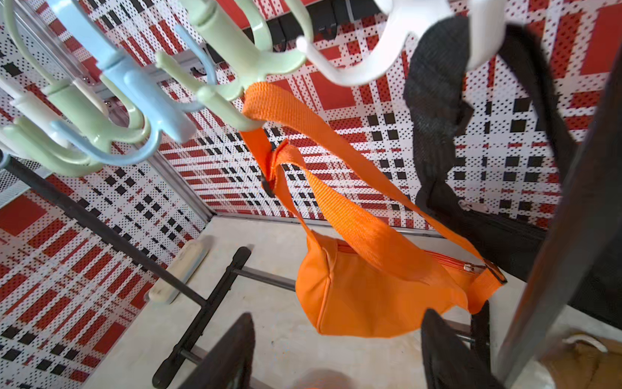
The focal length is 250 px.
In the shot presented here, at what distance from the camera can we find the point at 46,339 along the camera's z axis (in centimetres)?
65.5

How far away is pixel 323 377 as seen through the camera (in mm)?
451

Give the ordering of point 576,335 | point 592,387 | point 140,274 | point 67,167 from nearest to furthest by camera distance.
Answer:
point 67,167
point 592,387
point 576,335
point 140,274

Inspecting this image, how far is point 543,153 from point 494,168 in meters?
0.070

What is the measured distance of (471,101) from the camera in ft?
1.147

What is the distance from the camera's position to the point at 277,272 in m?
0.647

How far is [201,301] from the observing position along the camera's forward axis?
2.040 feet

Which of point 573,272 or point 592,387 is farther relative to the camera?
point 592,387

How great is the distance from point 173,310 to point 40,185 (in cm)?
41.6

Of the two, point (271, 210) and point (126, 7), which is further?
point (271, 210)

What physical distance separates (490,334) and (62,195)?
0.707 meters

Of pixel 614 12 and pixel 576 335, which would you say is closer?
pixel 614 12

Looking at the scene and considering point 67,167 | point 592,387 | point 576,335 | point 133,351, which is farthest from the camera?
point 133,351

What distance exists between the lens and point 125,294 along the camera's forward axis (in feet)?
2.577

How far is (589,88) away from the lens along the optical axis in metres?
0.277

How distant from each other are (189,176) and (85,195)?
0.249 meters

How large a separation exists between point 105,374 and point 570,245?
884 mm

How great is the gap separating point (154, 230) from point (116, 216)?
0.354 feet

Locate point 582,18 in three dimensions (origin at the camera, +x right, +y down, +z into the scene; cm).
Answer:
(29.2, -17.7, 23.9)

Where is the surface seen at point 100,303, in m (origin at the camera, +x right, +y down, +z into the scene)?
(-0.562, 0.272, 0.739)

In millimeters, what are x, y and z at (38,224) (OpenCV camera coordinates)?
(-621, 63, 639)

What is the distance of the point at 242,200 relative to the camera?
0.844m

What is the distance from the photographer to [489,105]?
0.342 m
